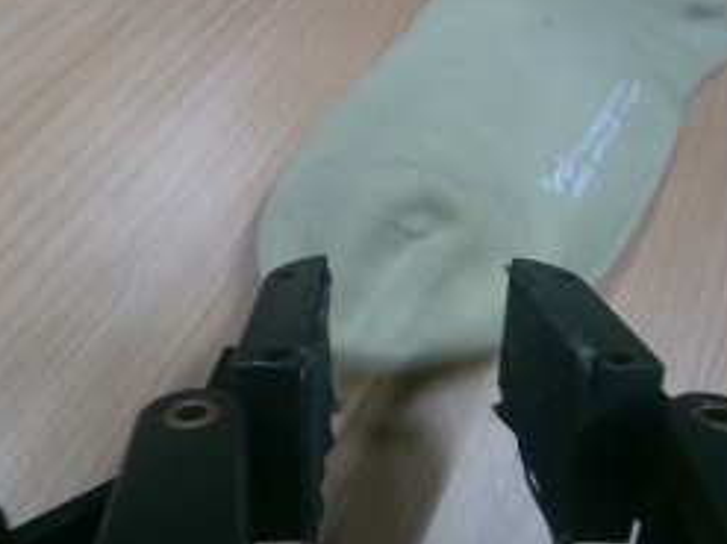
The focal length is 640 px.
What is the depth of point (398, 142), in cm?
14.7
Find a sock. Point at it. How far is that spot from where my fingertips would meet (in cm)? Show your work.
Where the fingertips would meet: pixel (413, 334), depth ≈ 11.4 cm
Sock: pixel (487, 154), depth ≈ 15.1 cm
Ahead = object depth - fingertip depth = 15.1 - 11.4 = 3.7 cm
Right of the fingertips ≈ 2.1 cm
Down from the fingertips ≈ -4.0 cm
Straight-line distance = sqrt(ahead^2 + right^2 + down^2) = sqrt(3.7^2 + 2.1^2 + (-4.0)^2) = 5.8 cm
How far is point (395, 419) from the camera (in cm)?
12.1
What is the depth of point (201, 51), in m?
0.157
